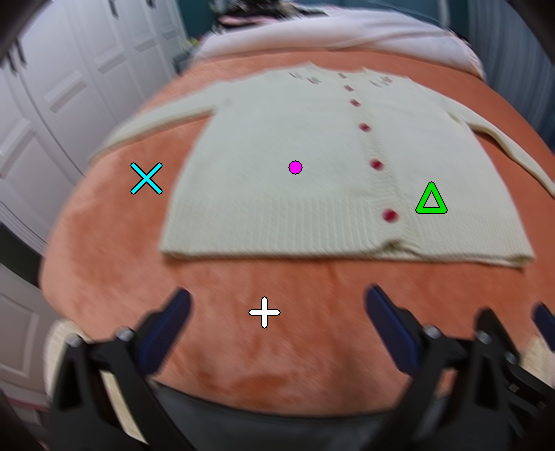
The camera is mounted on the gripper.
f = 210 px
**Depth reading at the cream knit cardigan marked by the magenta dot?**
247 millimetres

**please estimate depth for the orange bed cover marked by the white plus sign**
169 millimetres

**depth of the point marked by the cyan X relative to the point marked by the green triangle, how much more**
75 millimetres

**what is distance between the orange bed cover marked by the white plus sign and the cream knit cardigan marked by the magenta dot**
166 millimetres

